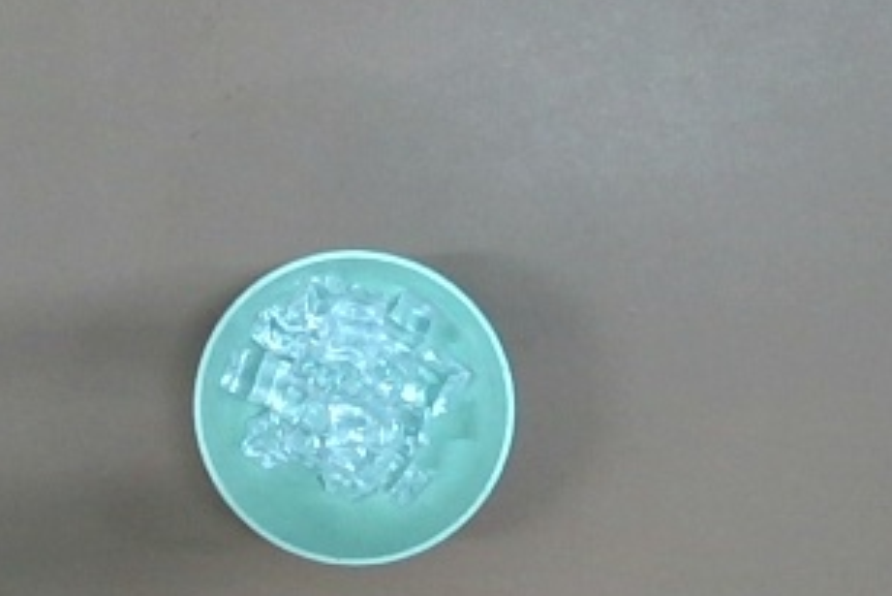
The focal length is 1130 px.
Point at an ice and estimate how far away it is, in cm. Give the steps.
Position in the image: (344, 373)
Opposite edges: (247, 345), (436, 420)
Span in pixels = √((436 − 247)² + (420 − 345)²) = 203 px
Real span ≈ 9.0 cm
Depth = focal length × real span ÷ span in pixels = 1130 × 9.0 ÷ 203 = 50.1 cm
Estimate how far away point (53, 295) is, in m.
0.517
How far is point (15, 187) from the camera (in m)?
0.510
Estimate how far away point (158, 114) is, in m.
0.507
